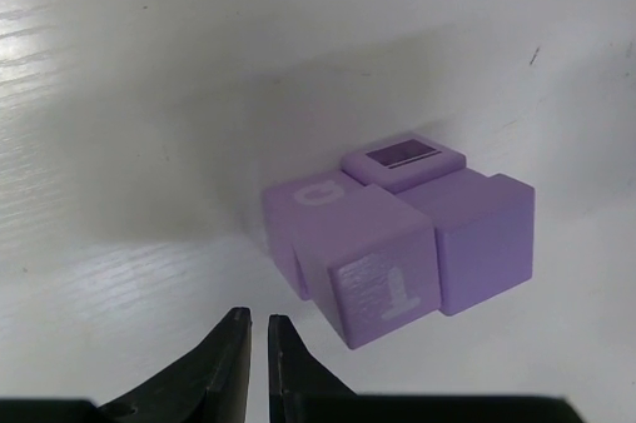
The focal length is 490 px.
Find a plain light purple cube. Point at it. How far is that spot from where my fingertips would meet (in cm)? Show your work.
Where the fingertips would meet: at (256, 321), depth ≈ 14.9 cm
Plain light purple cube: at (483, 217), depth ≈ 12.6 cm
Ahead = object depth − fingertip depth = 12.6 − 14.9 = -2.3 cm
Right of the fingertips ≈ 5.9 cm
Down from the fingertips ≈ -2.9 cm
Straight-line distance = √(ahead² + right² + down²) = √((-2.3)² + 5.9² + (-2.9)²) = 7.0 cm
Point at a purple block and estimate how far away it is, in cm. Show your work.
Pixel: (403, 162)
Opposite edges: (355, 178), (446, 148)
Apparent size = √((446 − 355)² + (178 − 148)²) = 96 px
Real size ≈ 3.1 cm
Depth = focal length × real size / apparent size = 490 × 3.1 / 96 = 15.8 cm
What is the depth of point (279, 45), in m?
0.147
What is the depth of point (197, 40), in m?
0.139
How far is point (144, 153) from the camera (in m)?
0.149
